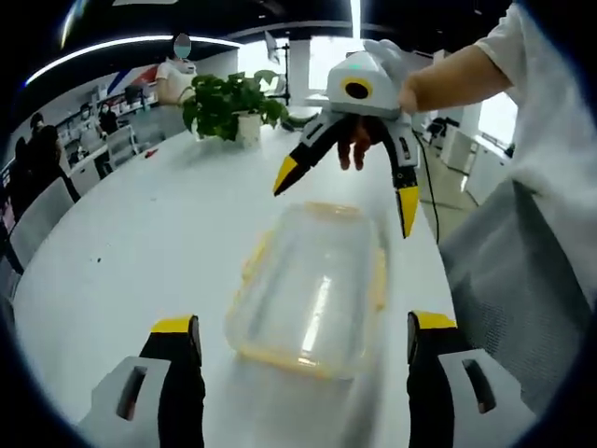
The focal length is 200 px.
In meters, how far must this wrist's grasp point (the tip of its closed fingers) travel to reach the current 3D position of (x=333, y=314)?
0.098

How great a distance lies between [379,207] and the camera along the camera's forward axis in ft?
1.176

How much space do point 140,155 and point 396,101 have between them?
3.549 ft

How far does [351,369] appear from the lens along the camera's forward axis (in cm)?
15.2

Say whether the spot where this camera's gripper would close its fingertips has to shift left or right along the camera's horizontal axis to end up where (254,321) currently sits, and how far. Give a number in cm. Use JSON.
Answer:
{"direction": "left", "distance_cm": 5.1}

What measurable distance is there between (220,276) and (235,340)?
89 millimetres

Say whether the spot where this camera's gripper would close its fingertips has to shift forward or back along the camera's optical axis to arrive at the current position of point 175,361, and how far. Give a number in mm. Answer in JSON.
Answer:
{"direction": "back", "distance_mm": 69}

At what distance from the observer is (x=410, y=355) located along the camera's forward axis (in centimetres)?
6.9

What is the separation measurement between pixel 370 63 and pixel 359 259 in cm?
23.7

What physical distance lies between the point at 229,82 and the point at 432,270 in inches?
28.22

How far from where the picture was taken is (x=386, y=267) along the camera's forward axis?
0.251 meters

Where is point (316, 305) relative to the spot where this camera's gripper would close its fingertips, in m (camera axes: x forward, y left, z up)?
(0.085, -0.017, -0.041)

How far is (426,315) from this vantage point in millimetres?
82

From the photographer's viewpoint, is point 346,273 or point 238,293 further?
point 346,273

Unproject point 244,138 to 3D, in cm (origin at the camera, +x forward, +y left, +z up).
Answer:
(57.4, 18.8, 27.5)

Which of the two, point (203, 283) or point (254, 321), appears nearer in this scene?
point (254, 321)

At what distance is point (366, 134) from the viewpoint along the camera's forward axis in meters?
0.234

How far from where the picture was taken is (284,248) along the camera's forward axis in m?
0.275

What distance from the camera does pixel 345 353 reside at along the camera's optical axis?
166mm

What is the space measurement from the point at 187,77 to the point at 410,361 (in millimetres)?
1686

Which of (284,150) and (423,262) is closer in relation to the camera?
(423,262)

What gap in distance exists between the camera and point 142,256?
24.5 centimetres

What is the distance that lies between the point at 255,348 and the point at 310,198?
0.278 meters

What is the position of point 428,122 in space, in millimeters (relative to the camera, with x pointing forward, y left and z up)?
(2966, -2482, 2014)

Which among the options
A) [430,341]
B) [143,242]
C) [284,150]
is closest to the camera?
[430,341]

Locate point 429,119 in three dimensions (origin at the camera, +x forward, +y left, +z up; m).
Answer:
(2.993, -2.558, 2.136)

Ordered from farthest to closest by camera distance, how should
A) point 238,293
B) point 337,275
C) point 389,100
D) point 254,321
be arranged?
point 337,275 → point 238,293 → point 254,321 → point 389,100
